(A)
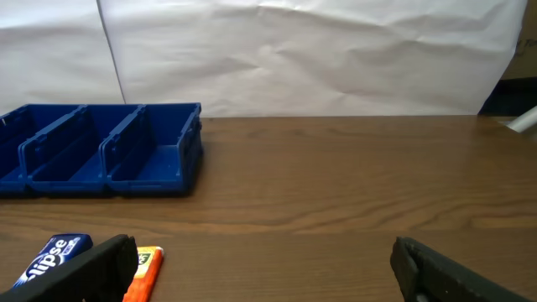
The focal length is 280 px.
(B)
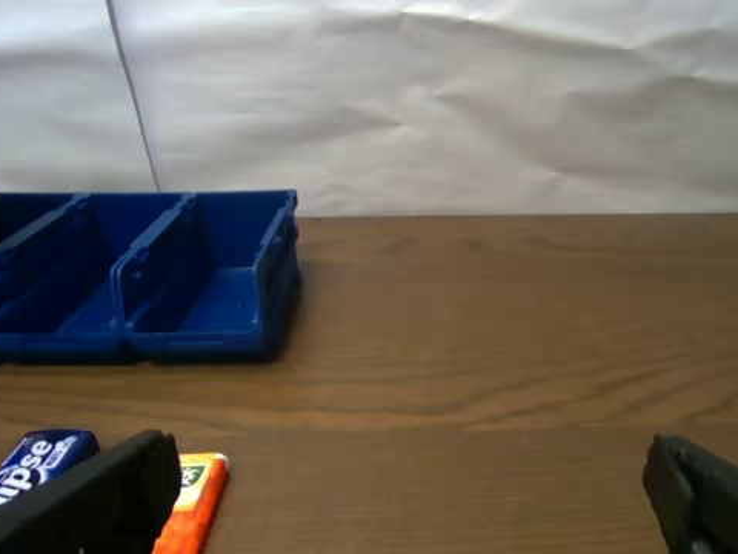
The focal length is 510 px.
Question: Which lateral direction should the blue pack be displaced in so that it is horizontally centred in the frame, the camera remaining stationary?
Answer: right

